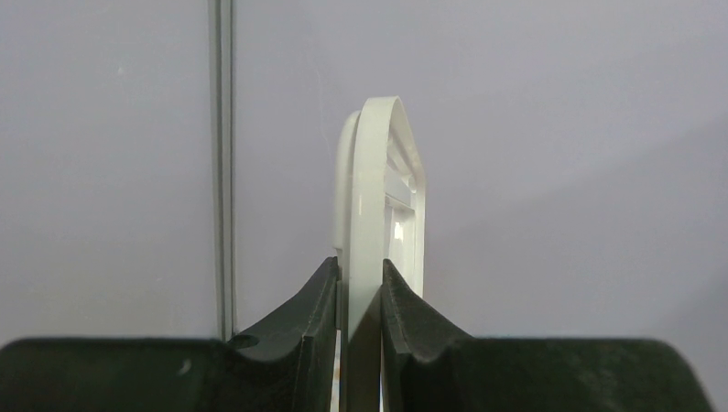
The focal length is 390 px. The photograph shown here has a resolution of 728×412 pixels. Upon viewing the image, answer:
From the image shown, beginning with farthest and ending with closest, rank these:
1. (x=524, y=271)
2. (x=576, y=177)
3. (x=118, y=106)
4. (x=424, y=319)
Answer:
(x=524, y=271), (x=576, y=177), (x=118, y=106), (x=424, y=319)

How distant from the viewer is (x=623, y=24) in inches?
21.45

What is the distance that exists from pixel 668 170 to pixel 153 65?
764mm

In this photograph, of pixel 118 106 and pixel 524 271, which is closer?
pixel 118 106

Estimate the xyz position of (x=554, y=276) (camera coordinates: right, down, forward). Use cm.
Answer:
(35.5, 13.1, 72.6)

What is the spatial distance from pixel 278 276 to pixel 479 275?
40.2 cm

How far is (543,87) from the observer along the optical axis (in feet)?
1.94

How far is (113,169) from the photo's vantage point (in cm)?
45.7

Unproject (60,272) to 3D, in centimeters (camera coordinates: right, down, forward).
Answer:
(-32.0, 7.0, 41.0)

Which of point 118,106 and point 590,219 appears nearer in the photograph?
point 118,106

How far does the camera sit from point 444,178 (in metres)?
0.67

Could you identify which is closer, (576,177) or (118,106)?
(118,106)

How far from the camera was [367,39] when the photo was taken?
0.59 meters

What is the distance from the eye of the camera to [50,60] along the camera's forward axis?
0.36 m

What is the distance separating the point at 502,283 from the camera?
747 millimetres

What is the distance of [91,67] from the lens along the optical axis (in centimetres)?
39.8

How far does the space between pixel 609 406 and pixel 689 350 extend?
3.250 ft

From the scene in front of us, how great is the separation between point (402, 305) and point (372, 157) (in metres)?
0.05

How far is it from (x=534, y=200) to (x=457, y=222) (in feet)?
0.44

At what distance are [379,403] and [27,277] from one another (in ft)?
1.38

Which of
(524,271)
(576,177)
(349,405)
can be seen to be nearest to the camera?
(349,405)

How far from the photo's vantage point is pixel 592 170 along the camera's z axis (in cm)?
63.5

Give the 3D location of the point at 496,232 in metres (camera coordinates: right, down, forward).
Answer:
(0.238, 0.047, 0.703)
